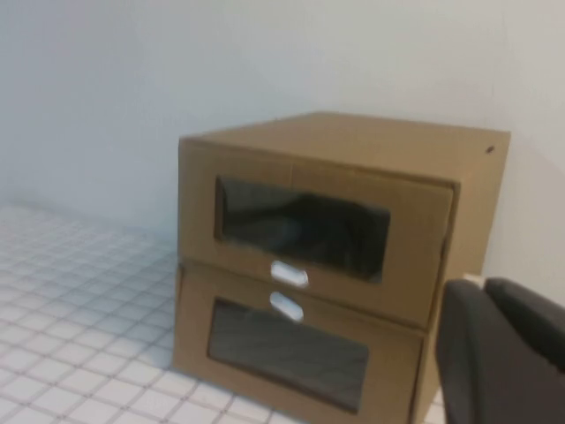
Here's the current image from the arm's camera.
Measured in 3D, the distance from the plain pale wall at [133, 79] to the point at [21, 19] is 12.0 in.
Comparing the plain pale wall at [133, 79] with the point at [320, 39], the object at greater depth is the plain pale wall at [133, 79].
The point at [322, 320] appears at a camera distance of 20.4 in.
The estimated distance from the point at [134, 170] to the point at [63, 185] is 8.2 in.
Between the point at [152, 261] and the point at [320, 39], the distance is 18.6 in.
